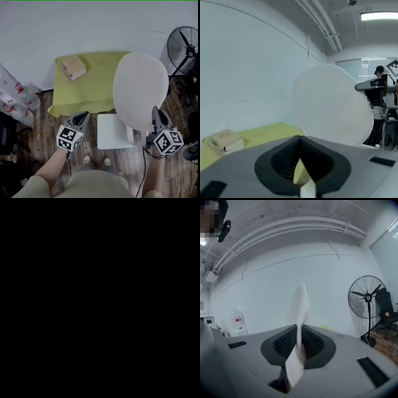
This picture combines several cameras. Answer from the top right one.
> Would you say the spot at pixel (270, 35) is behind the spot at pixel (366, 56), depth-wise, from the camera's view?
No.
> Estimate the real-world distance between the spot at pixel (366, 56) and the spot at pixel (249, 39). Answer in centimetres. Leave out the unit.
318.3
> Say the depth of the spot at pixel (249, 39). Answer in centimetres. Leave out the unit.
73.0
> How far would I have to move to get from the spot at pixel (270, 35) to the spot at pixel (270, 117) in a straight line, in centimetres? Leave out the unit.
122.9
> Can you tell how far the spot at pixel (293, 114) is from the camera, in centimetres? Leave out the unit.
144.3
> How far is the spot at pixel (270, 117) from where the picture was taken, in centimetres? Leave out the unit.
107.4
> For this photo, is the spot at pixel (364, 52) or the spot at pixel (238, 128) closer to the camera?
spot at pixel (238, 128)
